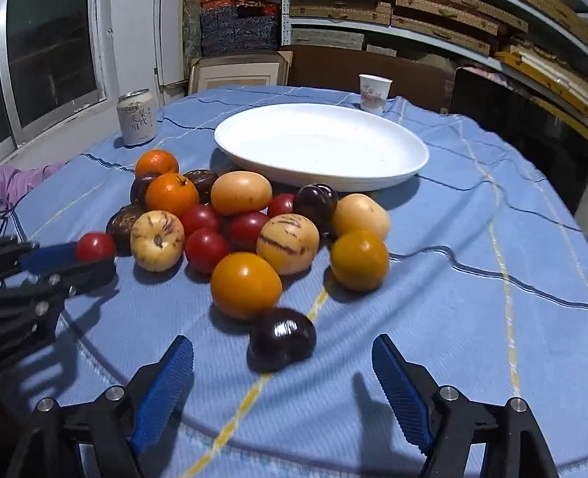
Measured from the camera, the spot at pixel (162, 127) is 0.423 meters away.
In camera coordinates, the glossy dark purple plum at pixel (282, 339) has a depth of 0.117 meters.
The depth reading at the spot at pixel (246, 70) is 1.322 meters.
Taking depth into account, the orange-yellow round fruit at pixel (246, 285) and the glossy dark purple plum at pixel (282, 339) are 0.033 meters apart.
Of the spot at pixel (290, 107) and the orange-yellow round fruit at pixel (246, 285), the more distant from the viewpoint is the spot at pixel (290, 107).
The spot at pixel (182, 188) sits 0.196 meters from the camera.
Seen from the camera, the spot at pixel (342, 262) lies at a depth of 0.159 meters.
